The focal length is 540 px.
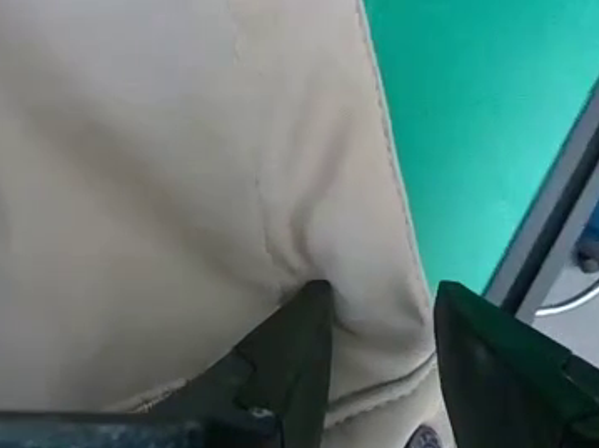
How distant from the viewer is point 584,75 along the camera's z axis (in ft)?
0.455

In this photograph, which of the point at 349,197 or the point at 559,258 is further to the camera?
the point at 559,258

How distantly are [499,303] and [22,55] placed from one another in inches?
4.88

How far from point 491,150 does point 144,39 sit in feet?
0.287

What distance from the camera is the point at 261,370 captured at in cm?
6.8

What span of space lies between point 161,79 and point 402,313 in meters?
0.067

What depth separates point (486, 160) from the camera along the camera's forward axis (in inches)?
5.35

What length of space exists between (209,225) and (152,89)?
0.091 feet

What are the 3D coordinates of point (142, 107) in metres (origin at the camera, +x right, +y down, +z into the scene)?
(-0.028, -0.021, 0.098)

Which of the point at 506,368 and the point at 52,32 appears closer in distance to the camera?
the point at 506,368

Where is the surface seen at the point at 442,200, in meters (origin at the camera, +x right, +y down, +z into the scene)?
(0.036, -0.006, 0.135)

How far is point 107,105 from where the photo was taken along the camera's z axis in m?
0.097

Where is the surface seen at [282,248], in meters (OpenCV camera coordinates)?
(-0.003, 0.005, 0.109)

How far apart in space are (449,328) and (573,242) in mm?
76

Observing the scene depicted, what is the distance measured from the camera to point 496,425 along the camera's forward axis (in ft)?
0.240

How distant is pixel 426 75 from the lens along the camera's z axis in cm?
12.7

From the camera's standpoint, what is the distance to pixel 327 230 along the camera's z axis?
108 millimetres

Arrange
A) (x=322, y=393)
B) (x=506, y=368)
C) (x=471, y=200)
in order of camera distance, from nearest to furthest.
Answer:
(x=506, y=368)
(x=322, y=393)
(x=471, y=200)

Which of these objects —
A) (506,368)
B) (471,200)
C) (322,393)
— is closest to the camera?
(506,368)

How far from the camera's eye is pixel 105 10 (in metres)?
0.094

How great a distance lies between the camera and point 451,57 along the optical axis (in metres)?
0.128

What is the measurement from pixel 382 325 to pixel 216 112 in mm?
55

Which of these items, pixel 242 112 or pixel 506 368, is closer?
pixel 506 368
